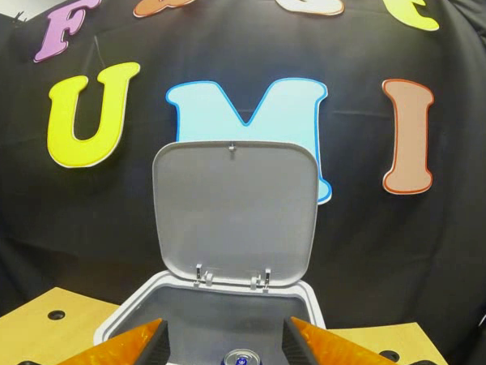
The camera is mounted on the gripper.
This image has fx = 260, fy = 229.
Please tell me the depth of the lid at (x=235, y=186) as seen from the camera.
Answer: 28.6 cm
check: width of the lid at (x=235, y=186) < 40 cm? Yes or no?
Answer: yes
